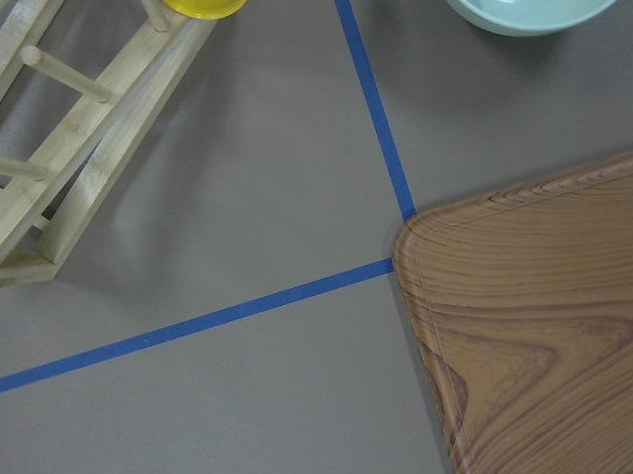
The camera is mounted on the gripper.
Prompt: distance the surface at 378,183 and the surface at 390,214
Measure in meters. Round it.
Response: 0.02 m.

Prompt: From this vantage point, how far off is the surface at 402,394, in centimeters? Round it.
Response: 38 cm.

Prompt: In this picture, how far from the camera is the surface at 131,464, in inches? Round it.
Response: 15 in.

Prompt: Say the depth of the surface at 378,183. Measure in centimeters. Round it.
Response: 38 cm.

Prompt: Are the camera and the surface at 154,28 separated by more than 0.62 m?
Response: No.

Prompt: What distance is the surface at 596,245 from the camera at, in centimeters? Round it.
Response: 36 cm.

